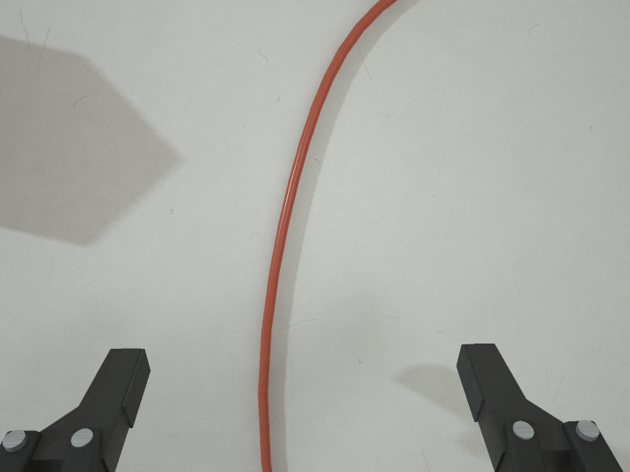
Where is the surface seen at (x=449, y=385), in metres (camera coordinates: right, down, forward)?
(0.058, 0.065, 0.215)

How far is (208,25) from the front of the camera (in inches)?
6.98

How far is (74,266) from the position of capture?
18.0 centimetres

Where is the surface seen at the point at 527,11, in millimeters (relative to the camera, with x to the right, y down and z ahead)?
(85, -90, 199)

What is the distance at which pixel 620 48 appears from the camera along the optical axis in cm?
20.8

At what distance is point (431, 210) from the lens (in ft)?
0.664

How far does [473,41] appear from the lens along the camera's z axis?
0.196 metres

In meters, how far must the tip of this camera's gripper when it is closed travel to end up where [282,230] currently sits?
0.060

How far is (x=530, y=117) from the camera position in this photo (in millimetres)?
205

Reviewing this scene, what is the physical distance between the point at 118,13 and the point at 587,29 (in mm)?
183

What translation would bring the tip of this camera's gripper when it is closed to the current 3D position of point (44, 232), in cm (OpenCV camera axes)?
(-9.3, -3.6, 3.6)

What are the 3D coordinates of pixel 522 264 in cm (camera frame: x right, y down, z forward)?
(8.9, 1.2, 21.3)

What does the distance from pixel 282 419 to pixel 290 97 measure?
12.8 cm

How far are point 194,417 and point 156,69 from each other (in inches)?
5.22

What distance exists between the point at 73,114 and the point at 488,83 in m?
0.158

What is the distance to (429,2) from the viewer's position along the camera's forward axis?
0.626ft

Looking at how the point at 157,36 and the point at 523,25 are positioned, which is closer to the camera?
the point at 157,36

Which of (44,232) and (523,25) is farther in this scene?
(523,25)

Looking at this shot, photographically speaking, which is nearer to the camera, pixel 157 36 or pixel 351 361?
pixel 157 36

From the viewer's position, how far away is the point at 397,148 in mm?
196

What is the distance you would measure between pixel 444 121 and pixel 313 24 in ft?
0.208

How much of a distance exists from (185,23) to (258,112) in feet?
0.130

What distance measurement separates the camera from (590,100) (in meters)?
0.209

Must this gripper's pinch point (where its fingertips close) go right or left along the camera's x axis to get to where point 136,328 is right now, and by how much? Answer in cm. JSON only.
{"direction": "left", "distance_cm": 6.4}
